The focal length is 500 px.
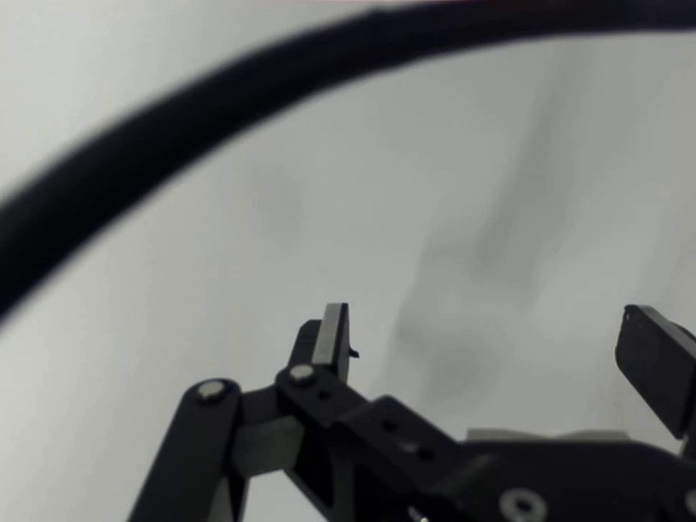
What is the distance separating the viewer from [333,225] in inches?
7.10

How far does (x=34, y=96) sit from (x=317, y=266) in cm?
11.5

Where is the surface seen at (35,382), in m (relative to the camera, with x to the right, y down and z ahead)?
(-0.122, 0.048, 0.204)

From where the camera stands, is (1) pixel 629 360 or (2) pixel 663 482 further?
(1) pixel 629 360

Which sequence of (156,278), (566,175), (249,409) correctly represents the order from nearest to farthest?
(249,409) → (566,175) → (156,278)

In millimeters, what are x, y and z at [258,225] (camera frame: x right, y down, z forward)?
(-32, -13, 183)

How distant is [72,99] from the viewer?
18.2 cm

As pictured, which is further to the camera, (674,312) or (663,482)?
(674,312)

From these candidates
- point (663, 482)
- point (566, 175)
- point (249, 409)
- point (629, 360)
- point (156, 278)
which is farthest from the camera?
point (156, 278)

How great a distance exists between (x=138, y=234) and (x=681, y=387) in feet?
0.59

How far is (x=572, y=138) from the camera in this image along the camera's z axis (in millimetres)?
166

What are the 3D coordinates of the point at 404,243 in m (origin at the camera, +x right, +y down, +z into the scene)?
(0.021, -0.006, 0.179)

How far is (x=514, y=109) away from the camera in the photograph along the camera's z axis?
166 millimetres

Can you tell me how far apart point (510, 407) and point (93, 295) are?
16.4 cm

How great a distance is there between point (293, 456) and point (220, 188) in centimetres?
10.3

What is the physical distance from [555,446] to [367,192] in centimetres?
11.3

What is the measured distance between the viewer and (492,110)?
0.547 feet

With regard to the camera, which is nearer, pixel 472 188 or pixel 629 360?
pixel 629 360

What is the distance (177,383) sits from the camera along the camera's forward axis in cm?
19.8

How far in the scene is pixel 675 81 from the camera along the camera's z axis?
159mm

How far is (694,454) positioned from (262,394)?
8.7 cm

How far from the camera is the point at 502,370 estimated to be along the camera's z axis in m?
0.18

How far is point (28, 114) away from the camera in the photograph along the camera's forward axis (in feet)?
0.60
